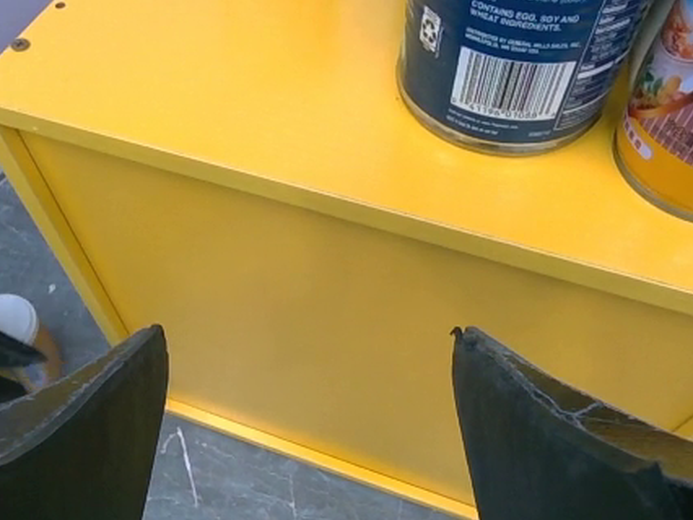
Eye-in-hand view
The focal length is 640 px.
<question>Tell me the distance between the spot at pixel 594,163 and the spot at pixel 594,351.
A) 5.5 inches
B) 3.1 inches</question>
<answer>B</answer>
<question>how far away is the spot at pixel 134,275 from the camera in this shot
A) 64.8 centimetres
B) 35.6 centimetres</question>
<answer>B</answer>
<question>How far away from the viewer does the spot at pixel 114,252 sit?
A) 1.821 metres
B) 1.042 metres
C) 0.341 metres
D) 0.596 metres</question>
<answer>C</answer>
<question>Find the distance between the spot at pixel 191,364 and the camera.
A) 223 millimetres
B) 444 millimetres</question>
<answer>B</answer>
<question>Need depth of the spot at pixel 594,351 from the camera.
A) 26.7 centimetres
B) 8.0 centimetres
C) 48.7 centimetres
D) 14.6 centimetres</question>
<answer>A</answer>
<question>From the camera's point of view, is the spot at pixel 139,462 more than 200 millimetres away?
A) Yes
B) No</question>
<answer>B</answer>
